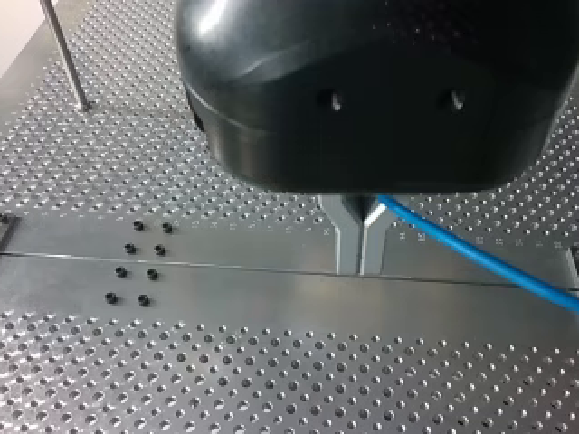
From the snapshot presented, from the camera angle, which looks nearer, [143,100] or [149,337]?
[149,337]

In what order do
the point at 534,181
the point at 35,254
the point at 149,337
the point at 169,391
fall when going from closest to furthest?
1. the point at 169,391
2. the point at 149,337
3. the point at 35,254
4. the point at 534,181

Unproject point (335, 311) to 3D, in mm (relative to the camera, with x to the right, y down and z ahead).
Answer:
(43, 89, 510)

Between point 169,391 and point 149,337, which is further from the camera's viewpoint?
point 149,337

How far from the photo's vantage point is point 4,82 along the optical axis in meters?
0.76

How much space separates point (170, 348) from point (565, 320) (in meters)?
0.36

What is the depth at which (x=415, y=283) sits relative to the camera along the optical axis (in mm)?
530

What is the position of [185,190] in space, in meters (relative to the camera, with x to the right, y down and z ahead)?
(-0.116, -0.029, 0.621)

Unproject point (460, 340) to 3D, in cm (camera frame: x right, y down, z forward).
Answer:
(15.5, 11.2, 48.7)

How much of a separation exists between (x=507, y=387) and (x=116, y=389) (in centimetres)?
32.9

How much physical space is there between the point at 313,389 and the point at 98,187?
33.6cm

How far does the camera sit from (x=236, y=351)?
48.6 centimetres

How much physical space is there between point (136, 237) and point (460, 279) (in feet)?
1.08

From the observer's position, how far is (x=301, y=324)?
502 millimetres

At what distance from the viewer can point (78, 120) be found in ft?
2.32

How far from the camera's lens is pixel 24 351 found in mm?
492

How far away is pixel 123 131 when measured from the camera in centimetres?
69.2

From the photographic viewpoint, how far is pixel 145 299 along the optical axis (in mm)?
521

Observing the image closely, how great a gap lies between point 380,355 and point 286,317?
93 millimetres

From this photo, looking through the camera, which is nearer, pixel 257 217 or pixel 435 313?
pixel 435 313

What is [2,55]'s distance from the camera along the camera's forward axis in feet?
5.18

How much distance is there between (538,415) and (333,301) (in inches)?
7.83

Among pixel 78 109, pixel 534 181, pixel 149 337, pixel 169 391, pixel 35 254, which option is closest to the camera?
pixel 169 391
